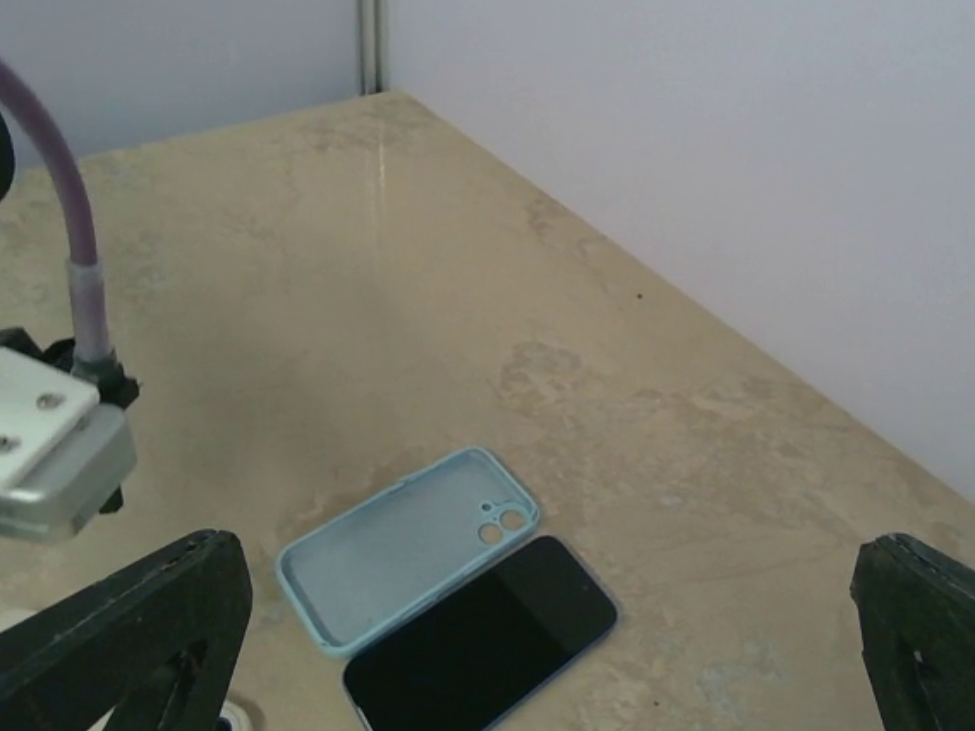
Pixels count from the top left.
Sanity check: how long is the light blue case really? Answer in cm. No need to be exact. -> 15
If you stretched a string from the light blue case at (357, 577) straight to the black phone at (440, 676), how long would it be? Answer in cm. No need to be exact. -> 8
